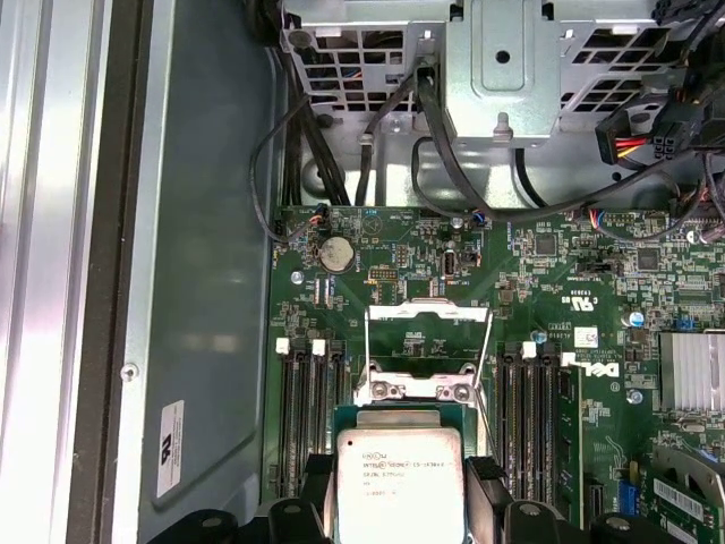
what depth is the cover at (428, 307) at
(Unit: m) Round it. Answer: Roughly 0.26 m.
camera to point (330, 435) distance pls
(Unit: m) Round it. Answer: The camera is 0.26 m from point (330, 435).
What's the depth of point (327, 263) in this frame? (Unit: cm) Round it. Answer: 26 cm, roughly.
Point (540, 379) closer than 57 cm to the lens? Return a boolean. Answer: True
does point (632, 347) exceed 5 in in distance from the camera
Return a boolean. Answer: True
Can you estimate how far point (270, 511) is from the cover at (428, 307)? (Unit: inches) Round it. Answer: roughly 7 in
